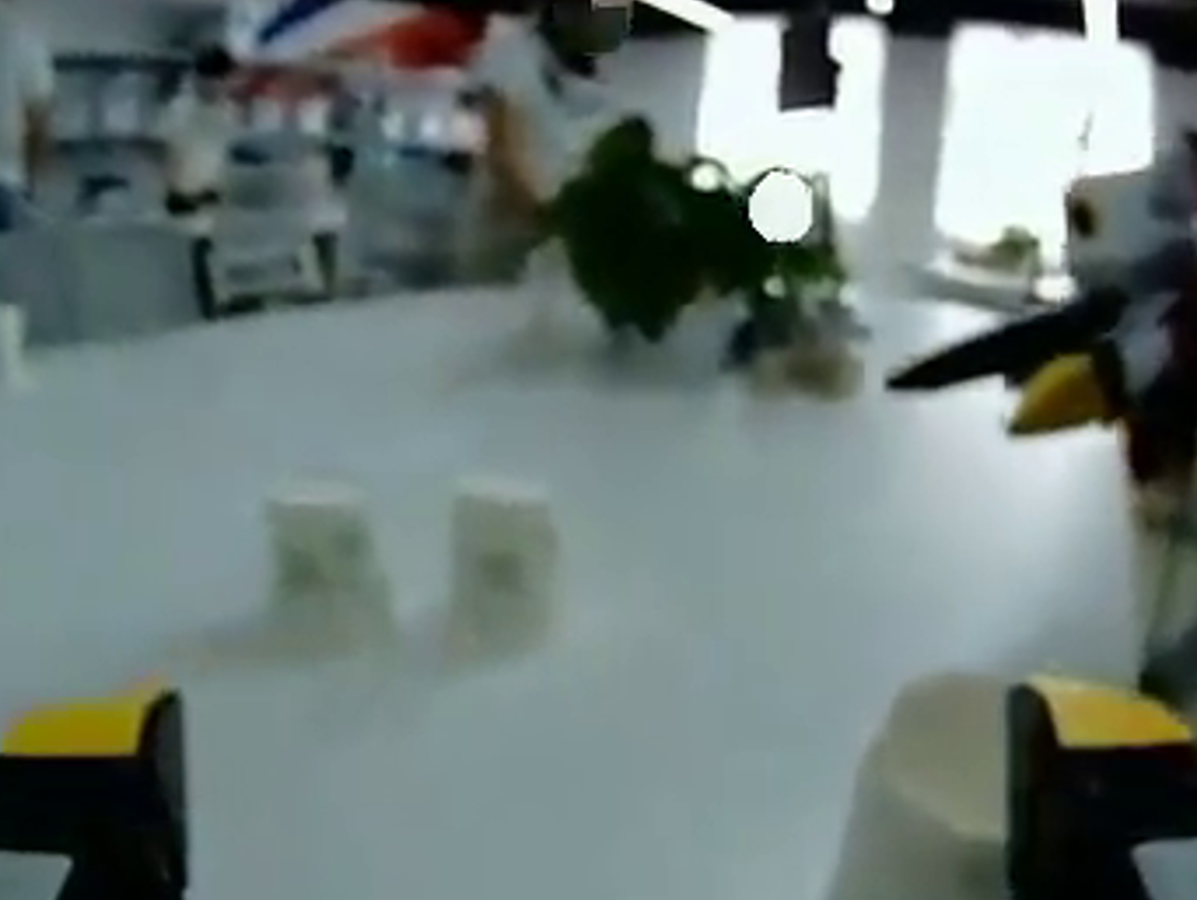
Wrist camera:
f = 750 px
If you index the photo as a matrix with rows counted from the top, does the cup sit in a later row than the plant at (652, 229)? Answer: Yes
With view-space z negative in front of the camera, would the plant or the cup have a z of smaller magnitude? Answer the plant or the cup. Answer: The cup
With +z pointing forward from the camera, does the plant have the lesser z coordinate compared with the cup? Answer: No
